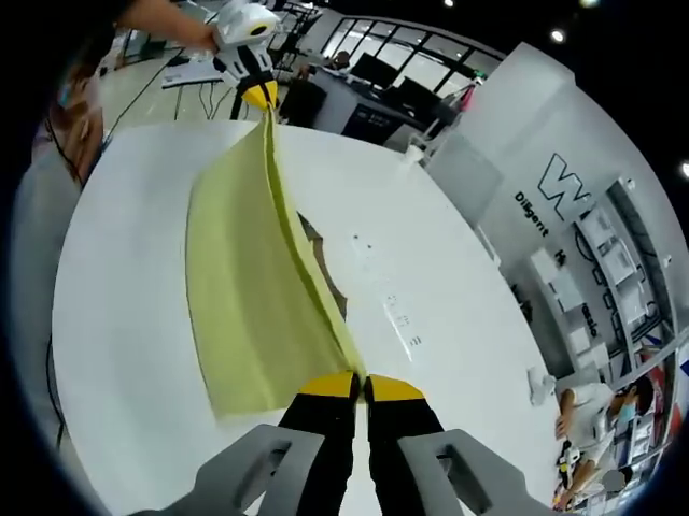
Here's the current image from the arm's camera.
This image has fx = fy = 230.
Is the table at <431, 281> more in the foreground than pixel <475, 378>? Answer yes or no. no
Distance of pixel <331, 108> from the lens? about 190.9cm
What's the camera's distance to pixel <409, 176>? about 78.7cm
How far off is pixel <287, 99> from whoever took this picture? about 213.4cm
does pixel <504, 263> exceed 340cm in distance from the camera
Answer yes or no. no
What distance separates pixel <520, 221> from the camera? about 187.6cm
